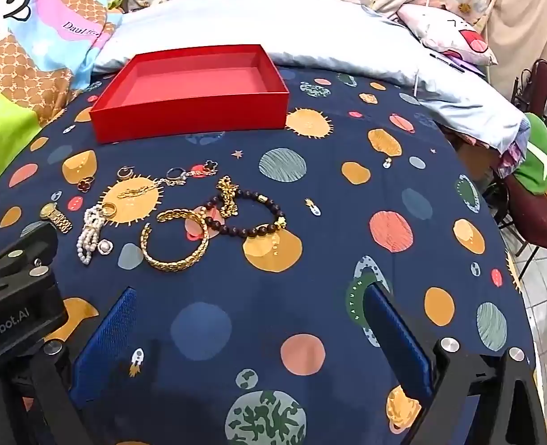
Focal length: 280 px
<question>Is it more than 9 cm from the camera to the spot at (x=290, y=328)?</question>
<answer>yes</answer>
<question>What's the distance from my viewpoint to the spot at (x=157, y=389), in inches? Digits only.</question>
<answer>5.7</answer>
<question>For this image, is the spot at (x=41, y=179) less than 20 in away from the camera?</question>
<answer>yes</answer>
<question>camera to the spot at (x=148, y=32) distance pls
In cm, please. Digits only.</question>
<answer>52.4</answer>
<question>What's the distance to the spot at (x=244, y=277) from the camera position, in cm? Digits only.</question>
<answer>20.5</answer>
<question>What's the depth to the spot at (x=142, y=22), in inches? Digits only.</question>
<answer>24.9</answer>
